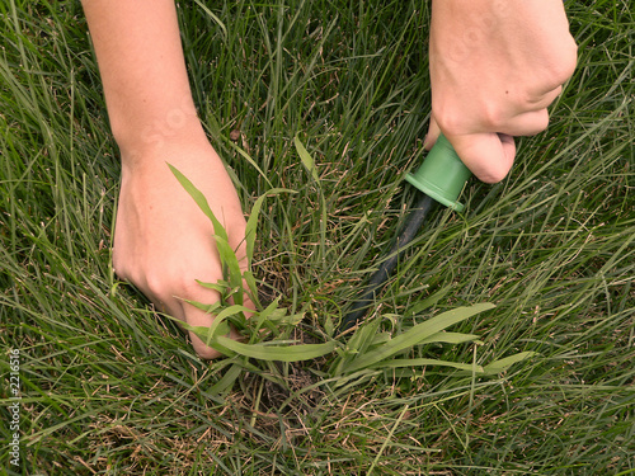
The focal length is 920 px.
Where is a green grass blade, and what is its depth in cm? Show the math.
Location: (415, 335)
Endpoints: (344, 370), (493, 305)
Size in pixels = √((493 - 344)² + (370 - 305)²) = 163 px
Real size ≈ 10.1 cm
Distance from the camera = focal length × real size / size in pixels = 920 × 10.1 / 163 = 57.0 cm
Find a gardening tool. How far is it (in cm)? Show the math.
Location: (433, 188)
Endpoints: (339, 333), (454, 150)
Size in pixels = √((454 - 339)² + (333 - 150)²) = 216 px
Real size ≈ 14.6 cm
Distance from the camera = focal length × real size / size in pixels = 920 × 14.6 / 216 = 62.2 cm
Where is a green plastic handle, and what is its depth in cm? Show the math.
Location: (442, 175)
Endpoints: (438, 136), (450, 207)
Size in pixels = √((450 - 438)² + (207 - 136)²) = 72 px
Real size ≈ 4.8 cm
Distance from the camera = focal length × real size / size in pixels = 920 × 4.8 / 72 = 61.3 cm
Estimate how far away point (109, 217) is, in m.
0.622
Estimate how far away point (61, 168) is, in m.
0.617
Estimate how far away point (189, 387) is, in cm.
59.0
